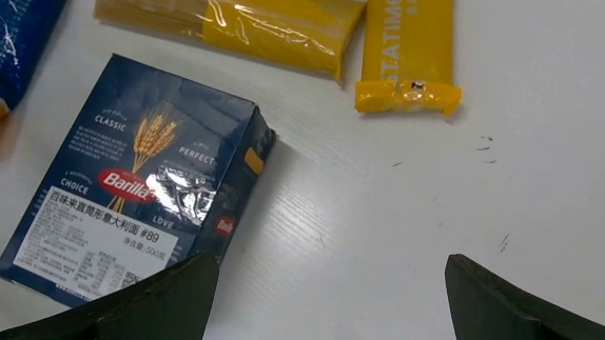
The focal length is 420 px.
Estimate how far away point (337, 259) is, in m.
0.368
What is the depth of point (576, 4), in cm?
40.2
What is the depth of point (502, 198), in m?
0.370
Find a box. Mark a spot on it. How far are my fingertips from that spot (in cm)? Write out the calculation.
Where the fingertips would meet: pixel (329, 262), depth: about 14.9 cm
Box: pixel (144, 188), depth: about 31.6 cm
Ahead = object depth - fingertip depth = 31.6 - 14.9 = 16.7 cm
Right of the fingertips: about -14.8 cm
Down from the fingertips: about -3.5 cm
Straight-line distance = sqrt(ahead^2 + right^2 + down^2) = sqrt(16.7^2 + (-14.8)^2 + (-3.5)^2) = 22.6 cm
